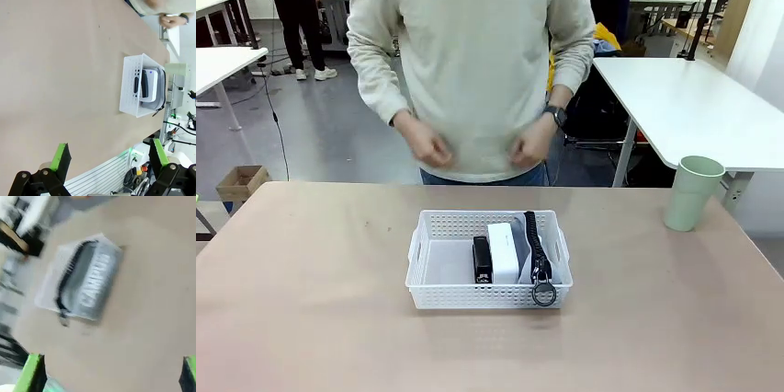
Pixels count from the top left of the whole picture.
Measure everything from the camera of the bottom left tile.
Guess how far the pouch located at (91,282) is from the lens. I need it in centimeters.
Approx. 53.8 centimeters.

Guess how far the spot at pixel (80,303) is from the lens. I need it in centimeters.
Approx. 53.4 centimeters.

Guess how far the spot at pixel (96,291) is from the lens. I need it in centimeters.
Approx. 54.7 centimeters.

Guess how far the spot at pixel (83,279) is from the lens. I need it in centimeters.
Approx. 53.5 centimeters.

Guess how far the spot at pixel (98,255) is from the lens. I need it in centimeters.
Approx. 53.5 centimeters.

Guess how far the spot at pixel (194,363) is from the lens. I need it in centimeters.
Approx. 12.6 centimeters.

